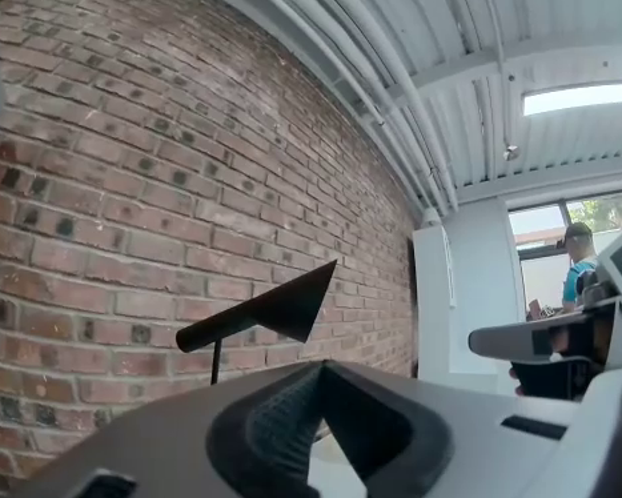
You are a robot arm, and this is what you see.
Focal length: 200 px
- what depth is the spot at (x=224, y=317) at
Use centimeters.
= 30.4
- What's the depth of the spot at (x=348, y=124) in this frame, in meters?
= 1.175
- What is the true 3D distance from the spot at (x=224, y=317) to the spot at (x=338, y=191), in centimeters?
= 78.4
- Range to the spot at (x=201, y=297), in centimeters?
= 41.2
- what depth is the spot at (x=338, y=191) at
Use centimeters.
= 93.0
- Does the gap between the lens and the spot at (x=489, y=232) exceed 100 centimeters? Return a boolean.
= true
